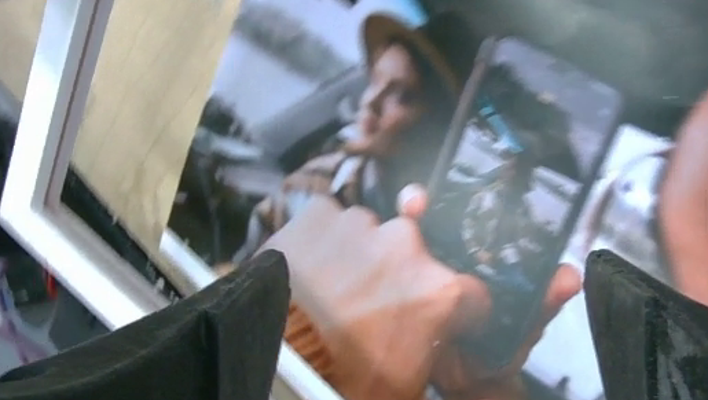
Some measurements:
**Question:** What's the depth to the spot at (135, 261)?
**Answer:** 44.7 cm

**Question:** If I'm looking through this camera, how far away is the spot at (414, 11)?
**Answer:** 28.2 cm

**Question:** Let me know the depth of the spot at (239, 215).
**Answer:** 36.7 cm

